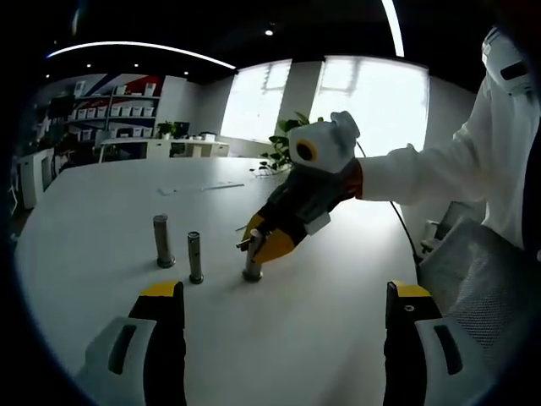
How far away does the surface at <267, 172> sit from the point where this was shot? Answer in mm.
Looks like 932mm.
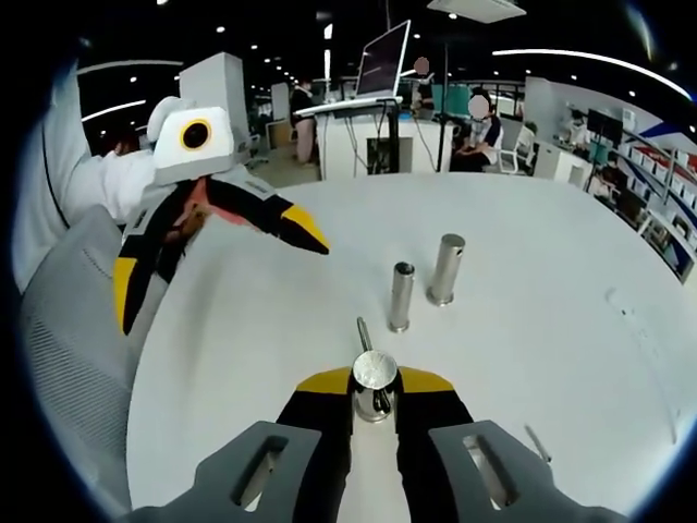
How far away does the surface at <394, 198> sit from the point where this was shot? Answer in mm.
Looks like 387mm.
